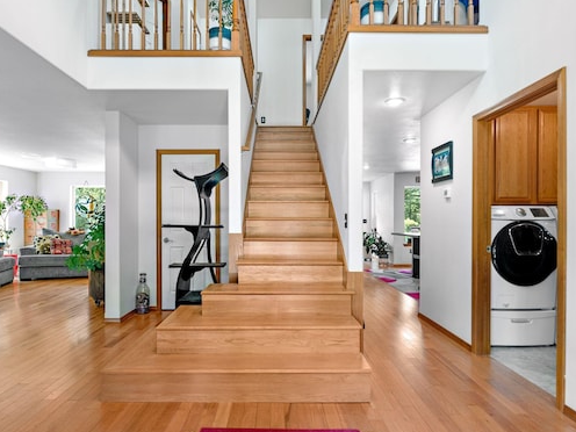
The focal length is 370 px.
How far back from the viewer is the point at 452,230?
3563 mm

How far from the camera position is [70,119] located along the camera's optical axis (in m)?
4.33

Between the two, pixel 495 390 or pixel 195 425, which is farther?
pixel 495 390

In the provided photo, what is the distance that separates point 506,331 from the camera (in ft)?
10.8

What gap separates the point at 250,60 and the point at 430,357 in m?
3.73

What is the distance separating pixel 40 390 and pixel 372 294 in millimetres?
4431

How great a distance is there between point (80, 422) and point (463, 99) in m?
3.70

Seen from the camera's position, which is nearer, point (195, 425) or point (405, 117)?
point (195, 425)

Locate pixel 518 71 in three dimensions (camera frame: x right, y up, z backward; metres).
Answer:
(1.58, 0.99, -2.66)

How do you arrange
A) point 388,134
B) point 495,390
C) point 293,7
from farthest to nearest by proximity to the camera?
point 293,7, point 388,134, point 495,390

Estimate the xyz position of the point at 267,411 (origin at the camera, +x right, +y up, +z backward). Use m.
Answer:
(-0.12, -1.14, -2.15)

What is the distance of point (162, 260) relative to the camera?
15.2ft

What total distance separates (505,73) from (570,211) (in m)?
1.17

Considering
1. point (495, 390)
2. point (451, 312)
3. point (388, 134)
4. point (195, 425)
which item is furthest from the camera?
point (388, 134)

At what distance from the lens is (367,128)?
4.81 metres

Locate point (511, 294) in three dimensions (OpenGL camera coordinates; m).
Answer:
(1.93, -0.68, -3.30)

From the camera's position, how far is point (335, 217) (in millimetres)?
3712

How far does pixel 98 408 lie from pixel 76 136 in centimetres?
433

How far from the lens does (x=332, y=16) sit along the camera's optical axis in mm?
4151

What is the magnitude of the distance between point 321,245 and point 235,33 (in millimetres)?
2034

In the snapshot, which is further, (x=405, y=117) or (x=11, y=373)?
(x=405, y=117)

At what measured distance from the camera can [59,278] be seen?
670 centimetres

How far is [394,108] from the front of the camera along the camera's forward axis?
3.95 meters
